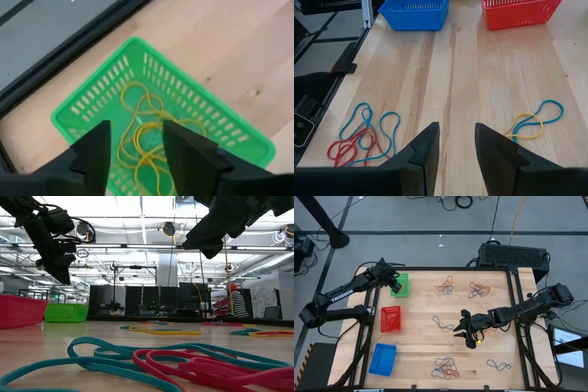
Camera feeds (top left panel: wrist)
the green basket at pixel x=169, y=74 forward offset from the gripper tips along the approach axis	9.3cm
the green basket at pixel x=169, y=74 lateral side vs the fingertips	Right
